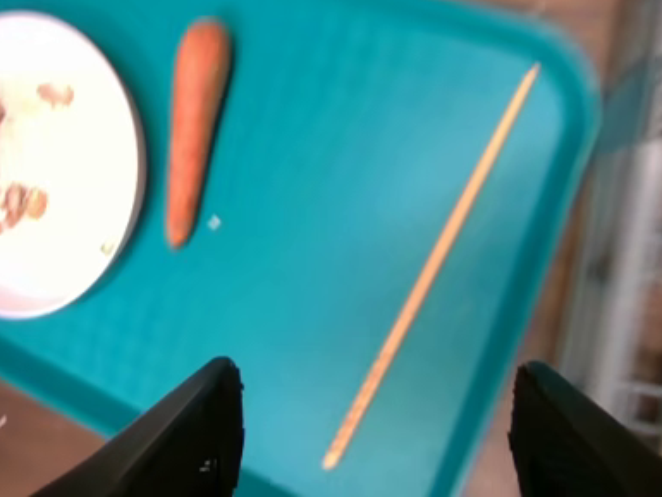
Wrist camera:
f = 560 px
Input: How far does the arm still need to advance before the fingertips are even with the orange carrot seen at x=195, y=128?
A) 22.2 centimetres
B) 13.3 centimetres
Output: A) 22.2 centimetres
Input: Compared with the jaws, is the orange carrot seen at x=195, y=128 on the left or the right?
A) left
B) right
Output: A) left
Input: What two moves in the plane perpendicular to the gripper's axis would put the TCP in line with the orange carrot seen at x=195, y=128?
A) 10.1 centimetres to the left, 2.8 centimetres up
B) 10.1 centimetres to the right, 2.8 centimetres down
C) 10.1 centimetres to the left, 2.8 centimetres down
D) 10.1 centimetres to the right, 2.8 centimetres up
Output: C) 10.1 centimetres to the left, 2.8 centimetres down
